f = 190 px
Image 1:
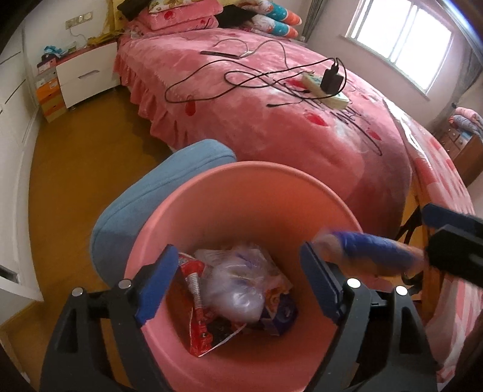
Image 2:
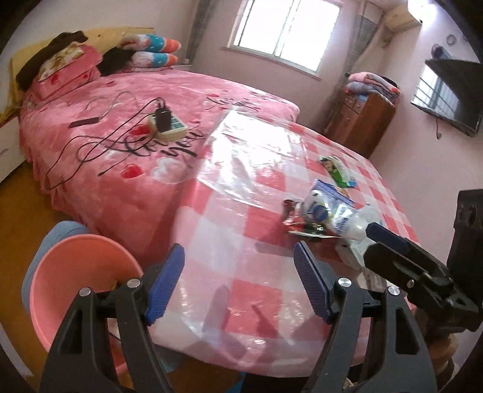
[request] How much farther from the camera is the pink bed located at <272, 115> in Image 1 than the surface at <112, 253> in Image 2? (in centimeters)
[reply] 7.3 centimetres.
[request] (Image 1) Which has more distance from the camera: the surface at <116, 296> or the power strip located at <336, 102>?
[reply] The power strip located at <336, 102>.
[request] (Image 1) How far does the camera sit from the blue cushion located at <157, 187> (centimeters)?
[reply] 17.9 centimetres.
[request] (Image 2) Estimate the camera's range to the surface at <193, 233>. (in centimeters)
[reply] 18.8 centimetres.
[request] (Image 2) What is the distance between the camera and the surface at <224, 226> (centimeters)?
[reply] 22.0 centimetres.
